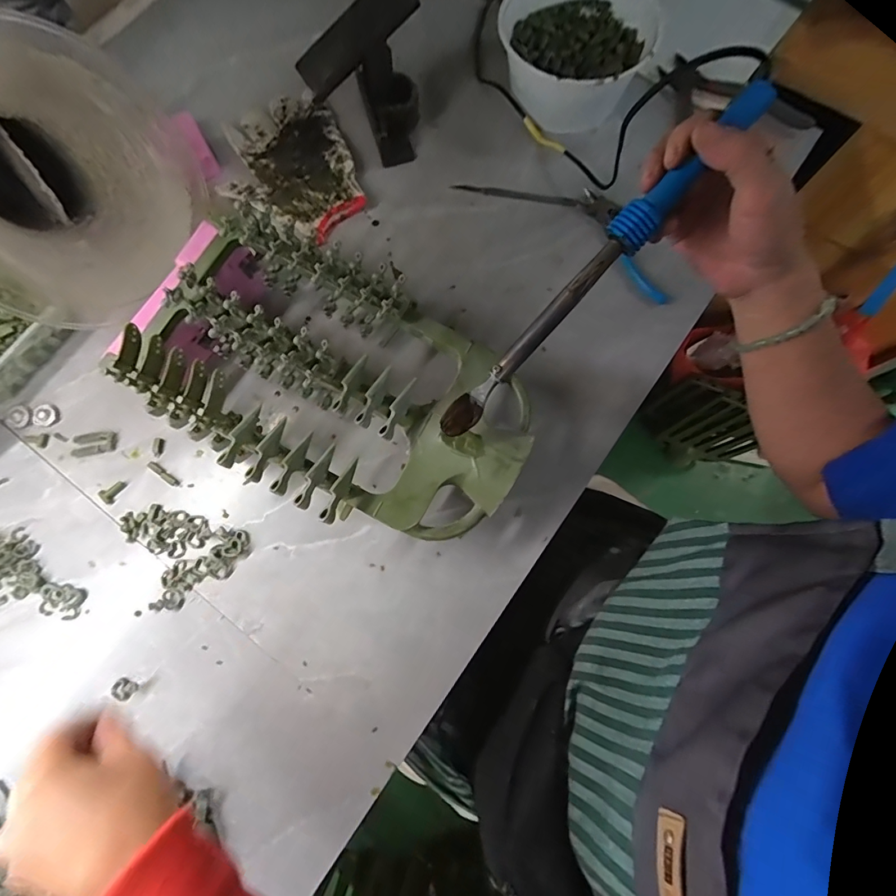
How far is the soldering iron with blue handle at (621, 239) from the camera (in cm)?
30.4
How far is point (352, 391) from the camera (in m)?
0.338
